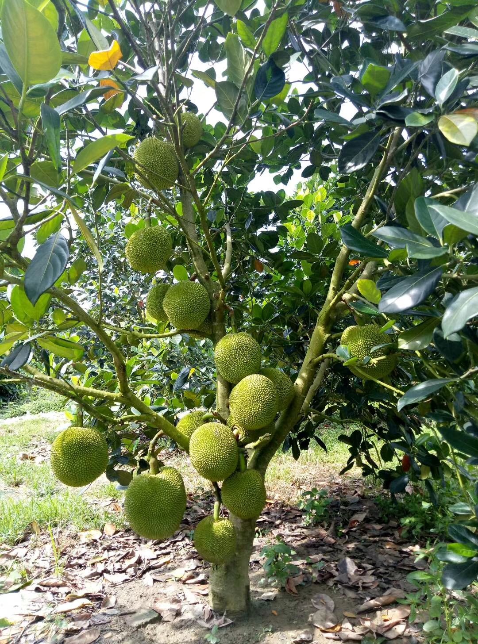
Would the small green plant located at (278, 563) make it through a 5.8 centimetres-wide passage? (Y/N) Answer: N
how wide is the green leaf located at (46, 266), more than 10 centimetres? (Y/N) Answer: N
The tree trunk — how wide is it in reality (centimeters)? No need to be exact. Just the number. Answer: 13
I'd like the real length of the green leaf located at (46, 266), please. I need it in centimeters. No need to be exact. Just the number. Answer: 15
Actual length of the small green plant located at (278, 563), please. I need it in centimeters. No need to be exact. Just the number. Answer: 20
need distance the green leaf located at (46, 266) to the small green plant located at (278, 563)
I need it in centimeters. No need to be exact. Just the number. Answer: 168
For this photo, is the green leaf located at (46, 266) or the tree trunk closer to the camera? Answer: green leaf
